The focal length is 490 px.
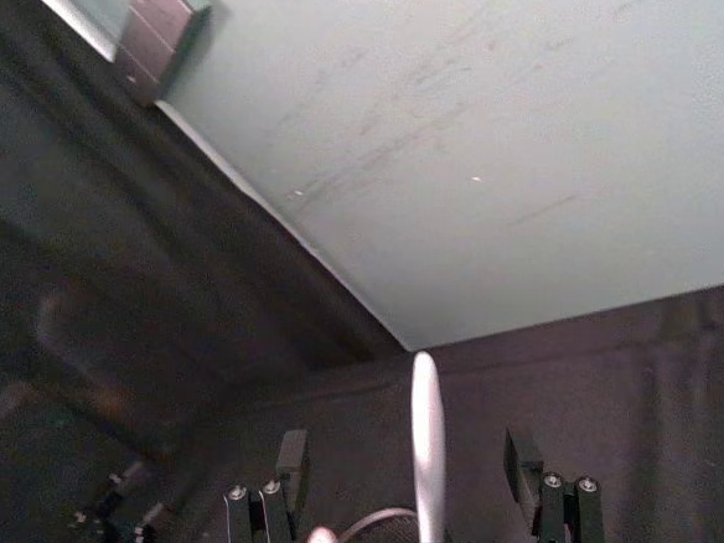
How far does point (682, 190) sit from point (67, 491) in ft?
3.420

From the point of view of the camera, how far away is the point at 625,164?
1.961ft

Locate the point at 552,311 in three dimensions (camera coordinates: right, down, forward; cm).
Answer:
(32.5, 6.9, 82.6)

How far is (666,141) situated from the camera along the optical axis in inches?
21.96

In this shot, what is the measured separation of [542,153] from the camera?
0.639 m

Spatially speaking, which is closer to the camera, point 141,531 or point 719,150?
point 141,531

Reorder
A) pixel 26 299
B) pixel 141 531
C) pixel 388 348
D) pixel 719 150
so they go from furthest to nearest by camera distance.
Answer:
pixel 388 348 > pixel 26 299 > pixel 719 150 > pixel 141 531

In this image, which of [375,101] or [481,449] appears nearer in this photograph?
[481,449]

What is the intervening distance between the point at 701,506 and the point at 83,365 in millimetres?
925

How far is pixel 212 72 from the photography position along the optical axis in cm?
81.1

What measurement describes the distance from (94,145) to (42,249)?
206 millimetres

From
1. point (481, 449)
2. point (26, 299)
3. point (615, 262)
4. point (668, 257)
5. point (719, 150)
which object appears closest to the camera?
point (481, 449)

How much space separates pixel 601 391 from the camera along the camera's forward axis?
321 mm

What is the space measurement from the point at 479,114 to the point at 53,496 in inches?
35.81

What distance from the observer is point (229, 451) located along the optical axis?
70.9 cm

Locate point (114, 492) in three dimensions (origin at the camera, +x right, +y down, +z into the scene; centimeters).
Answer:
(-25.2, 22.6, 50.4)

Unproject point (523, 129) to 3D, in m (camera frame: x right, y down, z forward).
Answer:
(0.212, -0.186, 0.630)

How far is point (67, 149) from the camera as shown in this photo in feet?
2.860

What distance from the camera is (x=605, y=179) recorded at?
2.044ft

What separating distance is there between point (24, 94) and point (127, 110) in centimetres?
16.2

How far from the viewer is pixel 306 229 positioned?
0.986 m

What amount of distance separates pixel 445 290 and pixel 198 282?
478mm

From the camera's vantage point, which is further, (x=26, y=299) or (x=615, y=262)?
(x=26, y=299)
